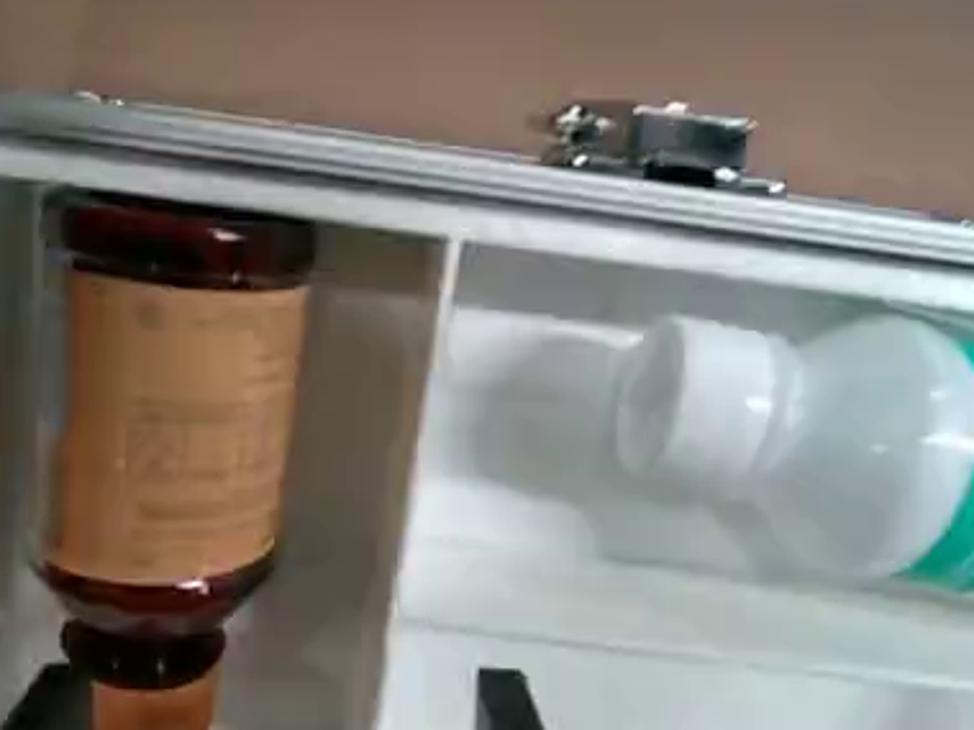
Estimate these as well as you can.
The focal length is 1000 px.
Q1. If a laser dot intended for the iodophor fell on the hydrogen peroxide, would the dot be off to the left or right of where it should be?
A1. Right

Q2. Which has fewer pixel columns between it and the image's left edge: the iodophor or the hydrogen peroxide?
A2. The iodophor

